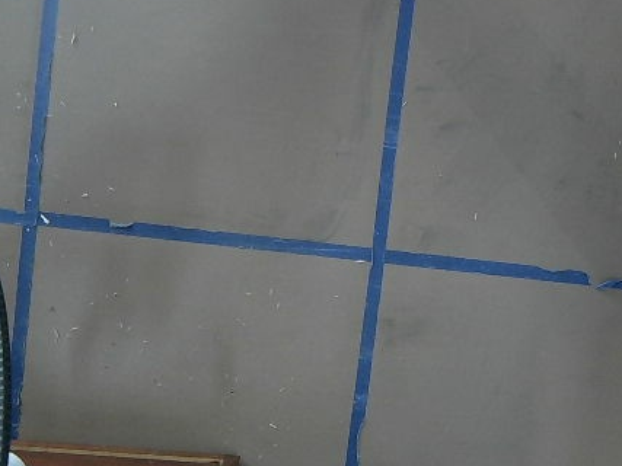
How far does the camera sit from point 431,318 in centimeters? No need to be exact. Answer: 48 centimetres
Would you say point 306,306 sits under 20 centimetres away from the camera? Answer: No
I want to know how far point 147,115 is from the camera. (in centimeters) No need to be exact. Answer: 48 centimetres
Estimate, in the real 3D scene, the distance from point 95,325 to point 51,214. (in centimeters) No need to be exact. Answer: 8 centimetres
